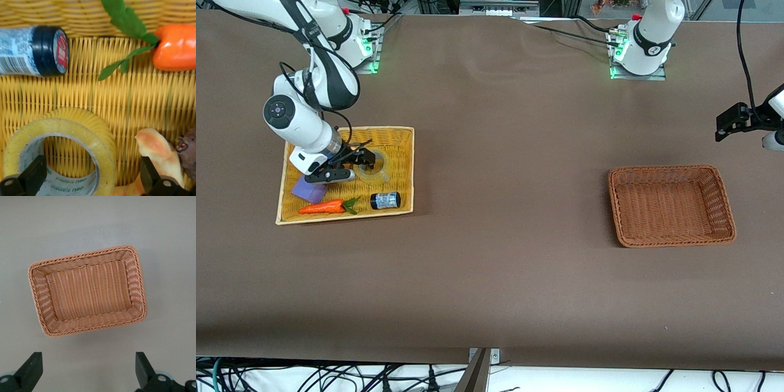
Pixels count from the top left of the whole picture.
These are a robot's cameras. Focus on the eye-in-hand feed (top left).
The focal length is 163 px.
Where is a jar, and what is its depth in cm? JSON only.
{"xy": [16, 51], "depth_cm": 13.8}
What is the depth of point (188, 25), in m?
0.143
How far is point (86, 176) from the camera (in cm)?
20.3
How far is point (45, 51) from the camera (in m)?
0.138
